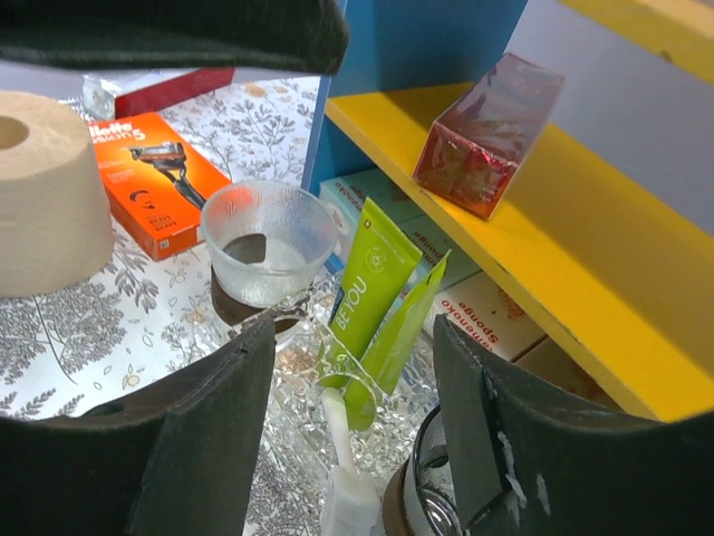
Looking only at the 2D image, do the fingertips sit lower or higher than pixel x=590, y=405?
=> Higher.
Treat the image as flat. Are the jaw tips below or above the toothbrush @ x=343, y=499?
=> Above.
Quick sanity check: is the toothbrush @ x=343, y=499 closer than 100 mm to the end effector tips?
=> Yes.
